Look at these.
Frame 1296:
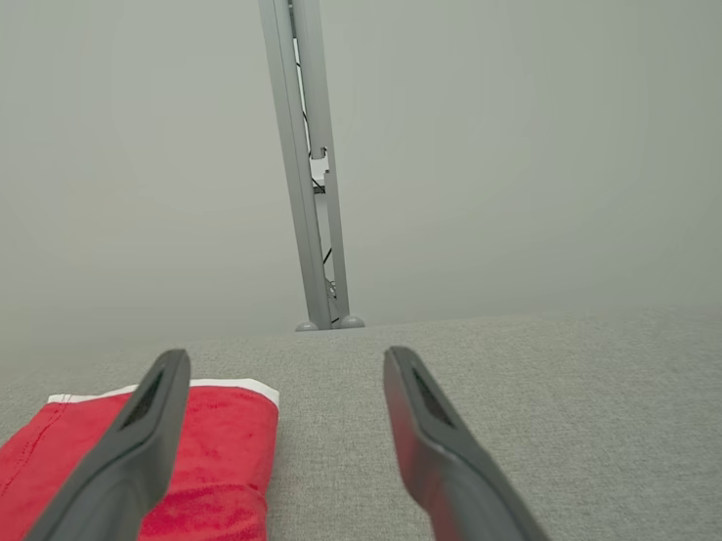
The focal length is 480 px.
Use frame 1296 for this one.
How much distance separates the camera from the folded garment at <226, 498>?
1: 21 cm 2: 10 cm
1
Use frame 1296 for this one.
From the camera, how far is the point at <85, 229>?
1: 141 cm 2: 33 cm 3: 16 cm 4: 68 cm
4
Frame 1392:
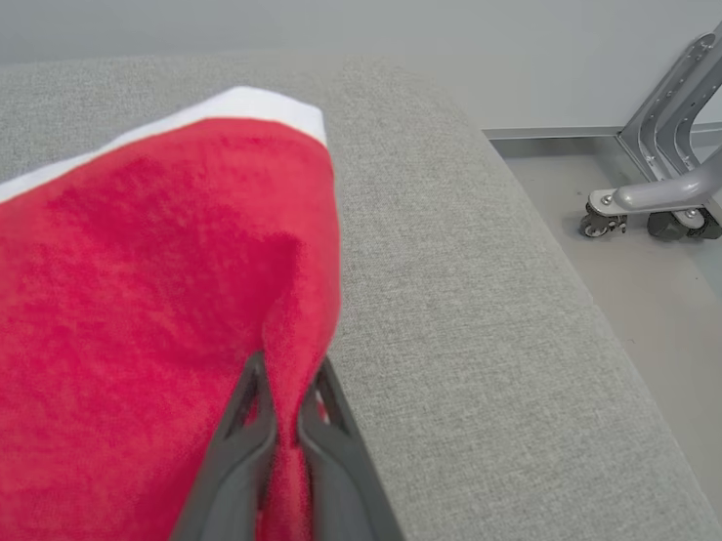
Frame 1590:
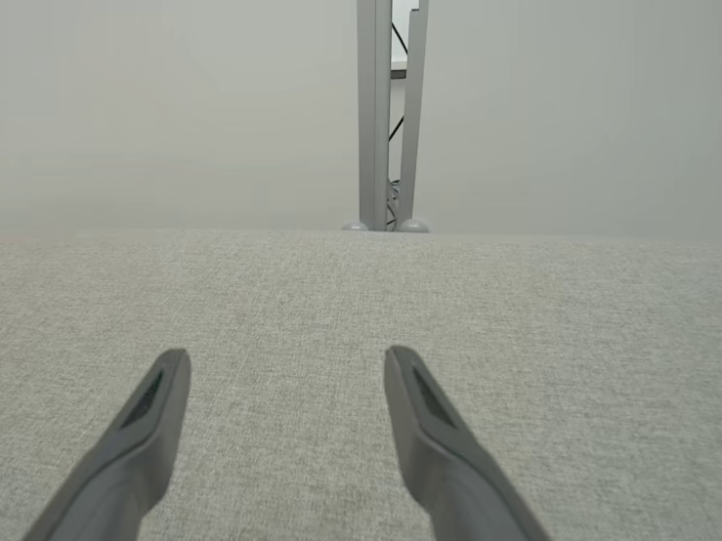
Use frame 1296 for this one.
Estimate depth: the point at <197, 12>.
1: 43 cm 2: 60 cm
2
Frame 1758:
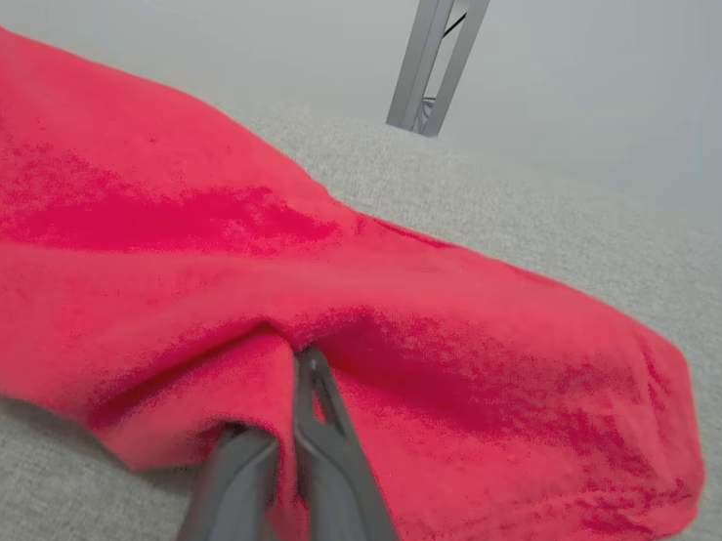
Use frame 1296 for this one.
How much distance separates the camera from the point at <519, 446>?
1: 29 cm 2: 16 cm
1
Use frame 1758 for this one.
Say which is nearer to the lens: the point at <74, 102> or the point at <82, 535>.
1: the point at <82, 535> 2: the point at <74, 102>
1
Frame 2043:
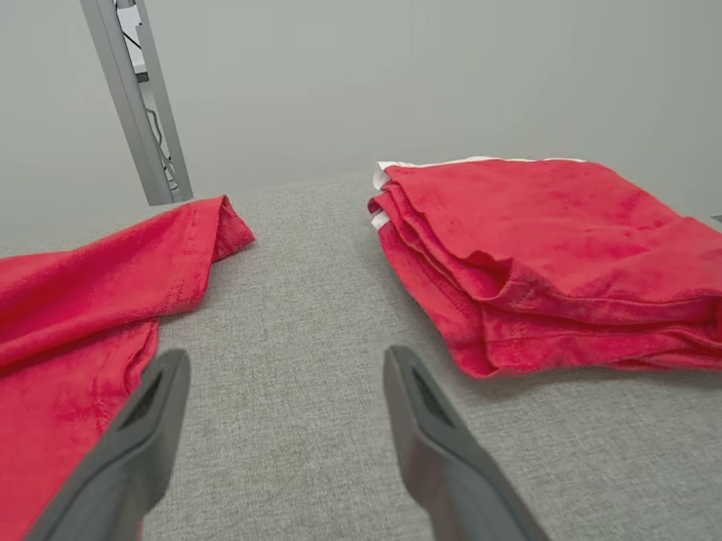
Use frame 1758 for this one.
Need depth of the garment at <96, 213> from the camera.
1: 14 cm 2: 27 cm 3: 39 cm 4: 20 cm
1
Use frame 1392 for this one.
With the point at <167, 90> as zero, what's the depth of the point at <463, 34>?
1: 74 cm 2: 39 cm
2
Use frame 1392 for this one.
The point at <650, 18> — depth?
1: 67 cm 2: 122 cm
1
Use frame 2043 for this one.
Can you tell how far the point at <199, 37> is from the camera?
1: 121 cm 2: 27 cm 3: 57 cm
3
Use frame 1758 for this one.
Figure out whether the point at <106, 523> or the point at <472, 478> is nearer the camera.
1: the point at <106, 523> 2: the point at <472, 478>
1
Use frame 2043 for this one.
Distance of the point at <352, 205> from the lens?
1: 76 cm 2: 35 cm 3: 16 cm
2
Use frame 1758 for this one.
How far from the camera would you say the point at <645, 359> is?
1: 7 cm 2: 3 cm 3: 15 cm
3
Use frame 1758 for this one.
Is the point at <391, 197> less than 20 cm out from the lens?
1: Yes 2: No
2
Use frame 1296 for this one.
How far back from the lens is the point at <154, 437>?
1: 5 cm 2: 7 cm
2
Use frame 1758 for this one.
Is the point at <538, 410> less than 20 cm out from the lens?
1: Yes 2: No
1
